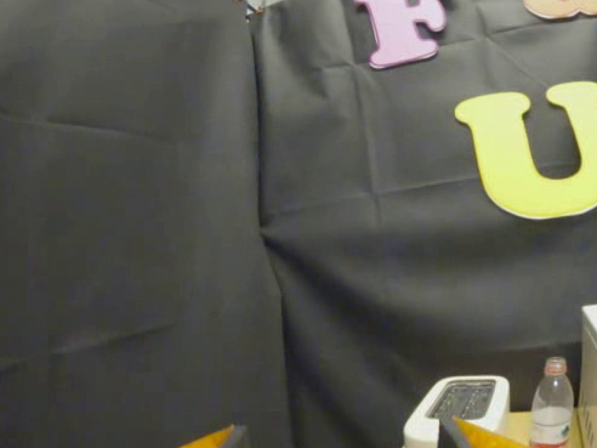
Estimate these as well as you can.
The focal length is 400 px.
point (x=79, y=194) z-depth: 58.4 cm
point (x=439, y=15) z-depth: 88.2 cm
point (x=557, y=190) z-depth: 65.4 cm
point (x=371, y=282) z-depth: 81.1 cm
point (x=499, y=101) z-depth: 74.8 cm
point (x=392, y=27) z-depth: 94.4 cm
